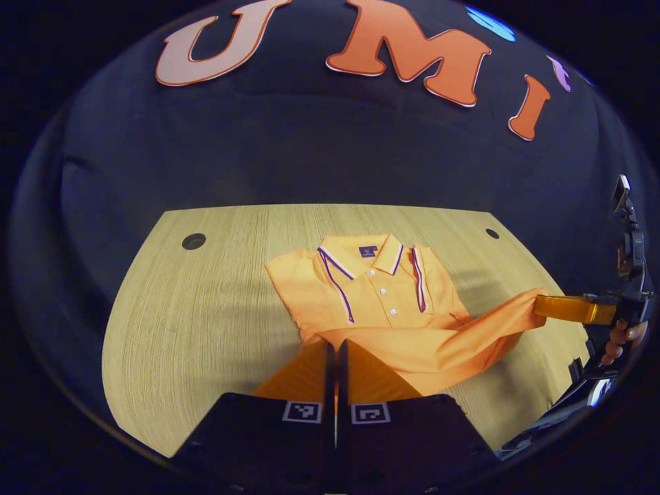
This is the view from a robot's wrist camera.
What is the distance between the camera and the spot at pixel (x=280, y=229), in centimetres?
49.2 centimetres

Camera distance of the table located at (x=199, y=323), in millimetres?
282 millimetres

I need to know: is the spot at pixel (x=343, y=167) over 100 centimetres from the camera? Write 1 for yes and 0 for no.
0

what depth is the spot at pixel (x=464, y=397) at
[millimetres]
200 millimetres

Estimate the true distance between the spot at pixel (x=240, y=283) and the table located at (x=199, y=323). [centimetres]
10.9 centimetres

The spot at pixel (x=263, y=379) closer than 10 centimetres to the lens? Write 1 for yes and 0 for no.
0

